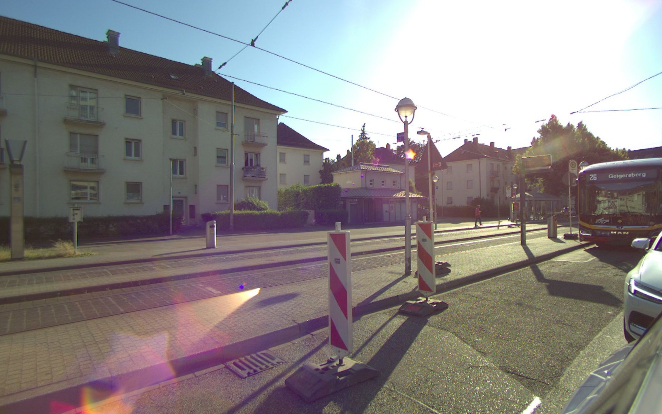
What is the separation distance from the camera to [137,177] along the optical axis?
23753mm

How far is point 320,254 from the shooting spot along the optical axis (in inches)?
425

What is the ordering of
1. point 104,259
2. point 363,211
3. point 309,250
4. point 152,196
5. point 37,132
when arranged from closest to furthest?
point 104,259, point 309,250, point 37,132, point 152,196, point 363,211

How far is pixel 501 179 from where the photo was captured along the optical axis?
6388 centimetres

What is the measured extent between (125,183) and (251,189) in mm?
9656

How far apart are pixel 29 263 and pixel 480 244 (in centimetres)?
1531

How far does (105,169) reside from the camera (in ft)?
73.8

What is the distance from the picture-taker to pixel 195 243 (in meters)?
15.8

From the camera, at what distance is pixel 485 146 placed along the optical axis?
6627 centimetres

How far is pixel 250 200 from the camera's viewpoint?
86.4ft

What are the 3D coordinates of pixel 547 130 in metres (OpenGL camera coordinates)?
(33.20, 10.53, -51.38)

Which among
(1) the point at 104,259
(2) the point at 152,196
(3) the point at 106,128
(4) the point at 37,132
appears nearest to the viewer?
(1) the point at 104,259

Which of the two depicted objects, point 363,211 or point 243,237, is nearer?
point 243,237

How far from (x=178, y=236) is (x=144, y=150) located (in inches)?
308

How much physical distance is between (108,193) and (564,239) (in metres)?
25.8

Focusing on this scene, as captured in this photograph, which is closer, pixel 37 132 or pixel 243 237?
pixel 243 237

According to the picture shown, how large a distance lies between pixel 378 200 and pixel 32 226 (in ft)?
88.7

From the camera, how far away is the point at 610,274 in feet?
25.0

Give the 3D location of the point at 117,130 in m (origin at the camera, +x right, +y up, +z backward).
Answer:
(-14.05, 4.66, -23.04)

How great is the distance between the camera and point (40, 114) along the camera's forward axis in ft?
67.0

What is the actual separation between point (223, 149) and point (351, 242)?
1681 cm

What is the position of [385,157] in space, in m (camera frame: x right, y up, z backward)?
(12.92, 9.54, -74.71)

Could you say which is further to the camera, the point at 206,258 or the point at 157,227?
the point at 157,227
